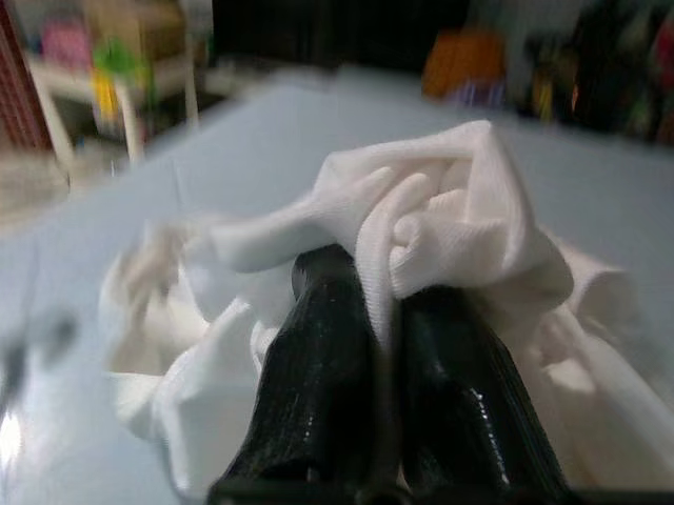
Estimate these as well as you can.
How far away does the white garment at 443,231 sit from the point where this was shot?
[a] 1.7 cm [b] 13.6 cm [c] 3.4 cm [d] 6.7 cm
[d]
Compute the norm of the vector from point 476,301 to the white garment at 443,231.
2.0 cm
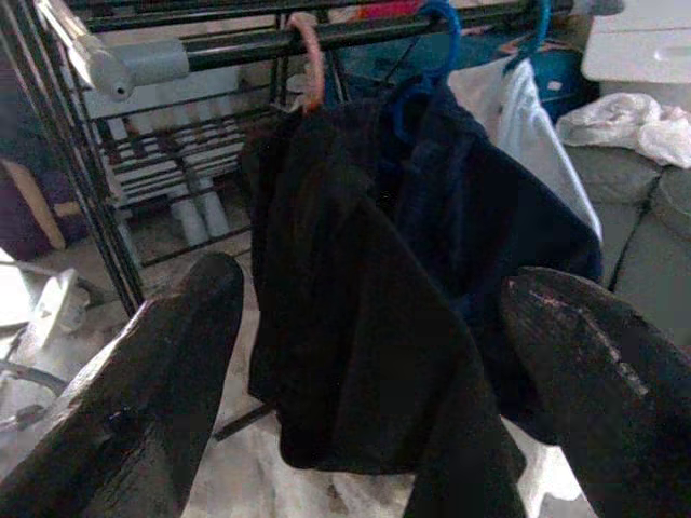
How far away does point 82,28 sit from the point where this was shot?
[a] 24.5 cm [b] 163.3 cm [c] 46.1 cm [d] 86.7 cm
[a]
Compute the norm of the vector from point 639,233 to point 599,139.
[a] 10.0 cm [b] 18.3 cm [c] 33.3 cm
[b]
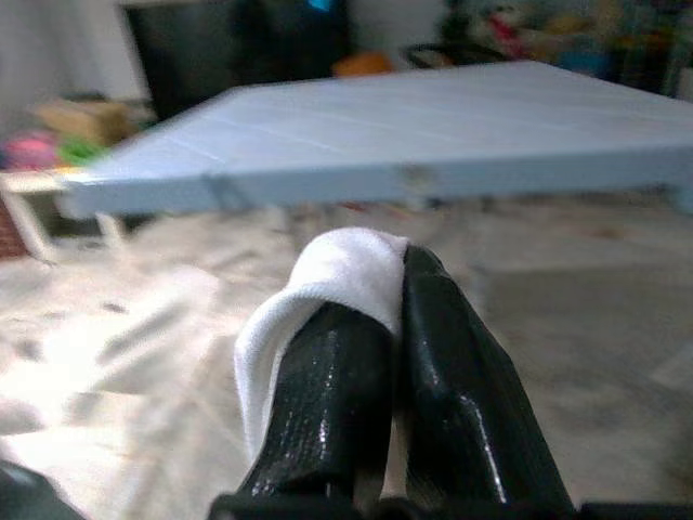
How far away does point 318,496 sit from the point where this was shot?
[a] 6.7 cm [b] 4.0 cm
[a]
Compute the norm of the vector from point 422,192 to point 416,314.
[a] 26.3 cm [b] 15.8 cm [c] 43.6 cm
[c]
